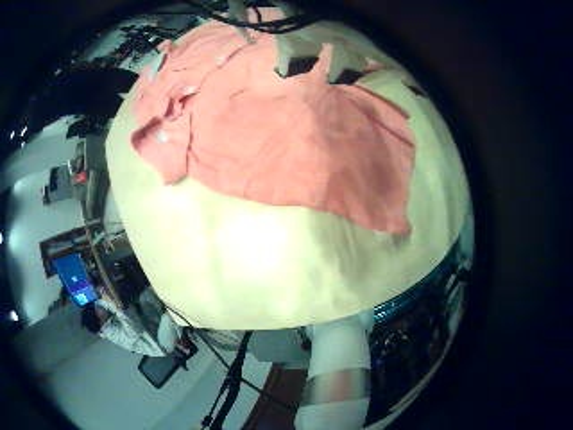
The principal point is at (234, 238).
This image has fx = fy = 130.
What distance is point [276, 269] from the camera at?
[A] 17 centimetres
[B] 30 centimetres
[A] 17 centimetres

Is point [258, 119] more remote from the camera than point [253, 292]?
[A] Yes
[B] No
[B] No

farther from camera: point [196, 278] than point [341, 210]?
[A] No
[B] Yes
[B] Yes

